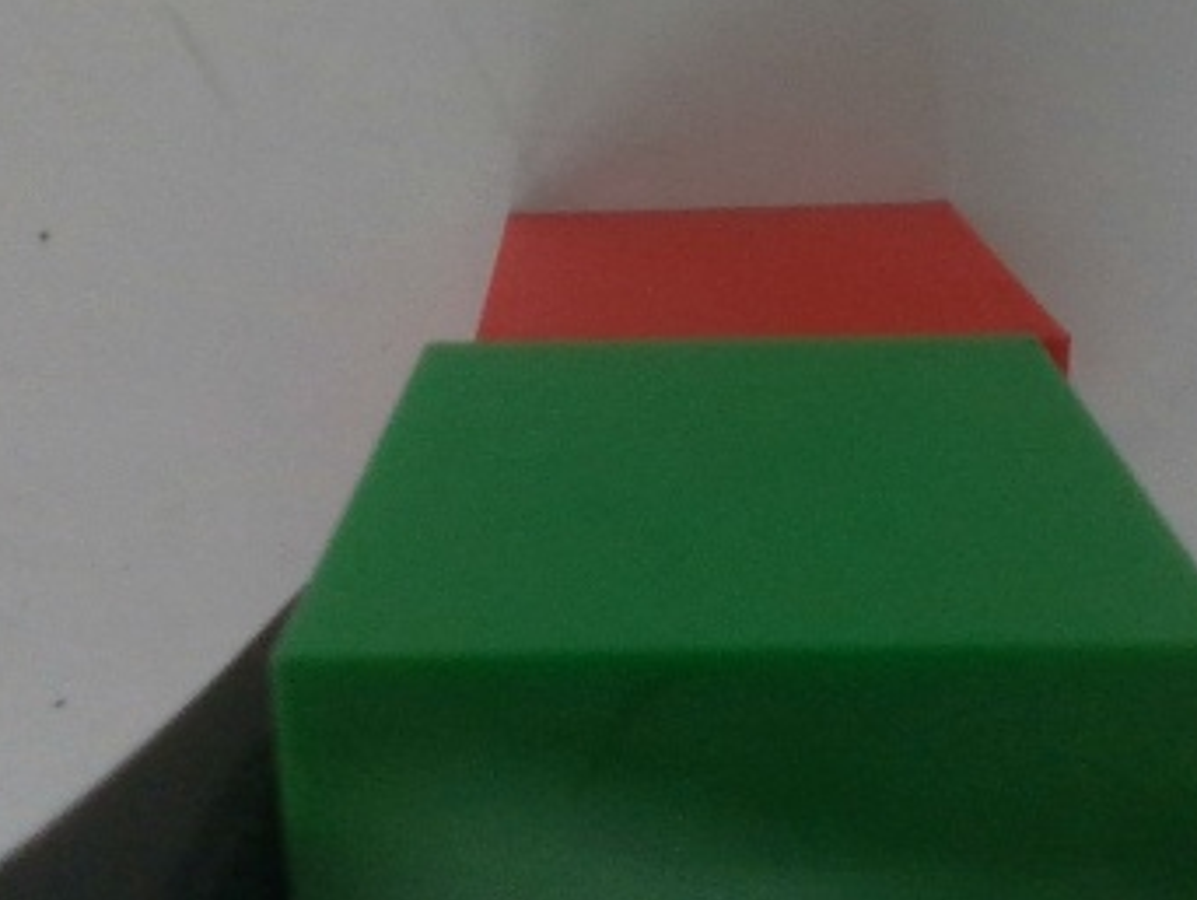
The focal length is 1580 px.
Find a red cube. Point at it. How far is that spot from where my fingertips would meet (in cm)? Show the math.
Where the fingertips would meet: at (741, 687), depth ~ 11.9 cm
Red cube: at (761, 281), depth ~ 15.3 cm
Ahead = object depth - fingertip depth = 15.3 - 11.9 = 3.4 cm
Right of the fingertips ~ 0.3 cm
Down from the fingertips ~ -3.0 cm
Distance = sqrt(ahead**2 + right**2 + down**2) = sqrt(3.4**2 + 0.3**2 + (-3.0)**2) = 4.5 cm
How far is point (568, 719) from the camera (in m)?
0.08
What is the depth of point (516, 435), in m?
0.10
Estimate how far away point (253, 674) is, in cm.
9.8
